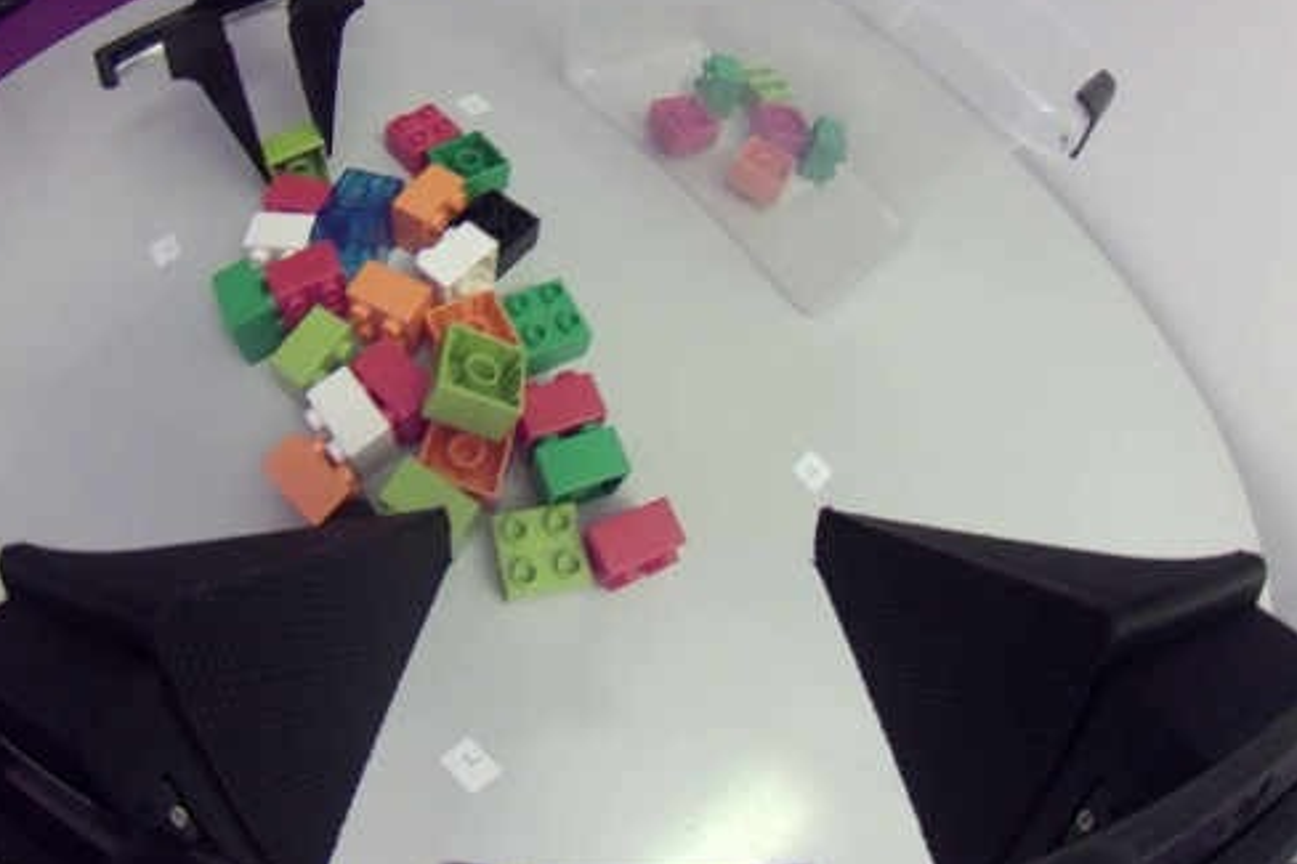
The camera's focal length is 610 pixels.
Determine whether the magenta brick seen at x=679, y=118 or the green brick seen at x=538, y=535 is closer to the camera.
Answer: The green brick.
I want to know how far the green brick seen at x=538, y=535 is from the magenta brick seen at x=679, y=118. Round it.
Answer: Straight line: 9 in.
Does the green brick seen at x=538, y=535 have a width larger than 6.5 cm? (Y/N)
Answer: N
